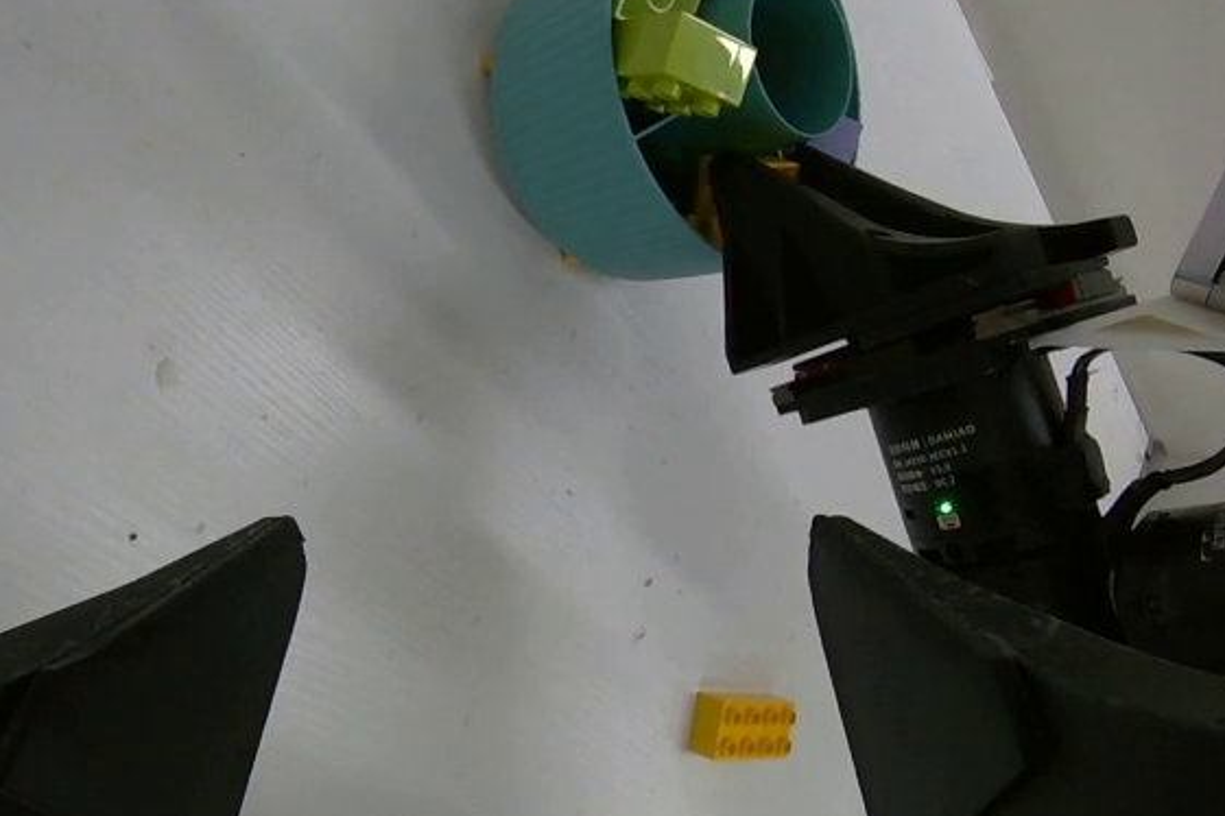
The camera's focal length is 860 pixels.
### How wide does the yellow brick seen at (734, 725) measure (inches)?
Close to 1.3 inches.

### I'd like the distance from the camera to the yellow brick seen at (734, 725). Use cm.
44.8 centimeters.

